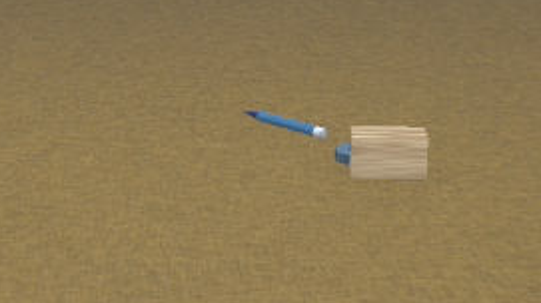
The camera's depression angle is 17°.
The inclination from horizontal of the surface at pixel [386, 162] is 90°.
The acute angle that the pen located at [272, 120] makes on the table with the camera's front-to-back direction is 45°.
